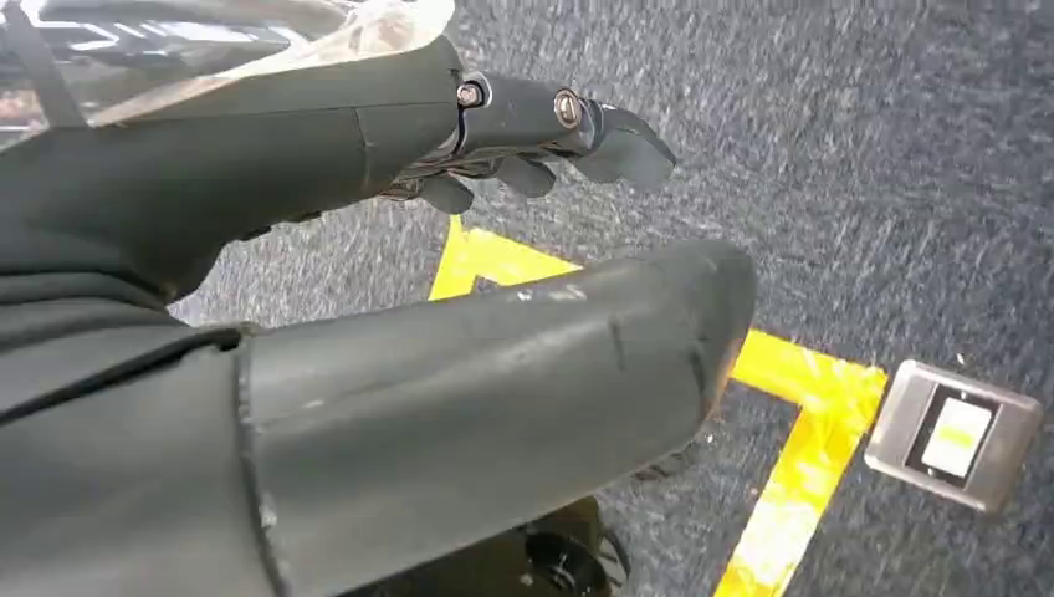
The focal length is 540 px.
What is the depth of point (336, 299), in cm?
85.7
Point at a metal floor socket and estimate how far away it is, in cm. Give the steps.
Position in the image: (956, 425)
Edges: (932, 490), (974, 380)
Size in pixels = sqrt((974 - 932)^2 + (490 - 380)^2) = 118 px
Actual size ≈ 12.3 cm
Depth = focal length * actual size / size in pixels = 540 * 12.3 / 118 = 56.3 cm
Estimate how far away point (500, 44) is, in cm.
77.9
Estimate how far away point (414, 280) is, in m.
0.81
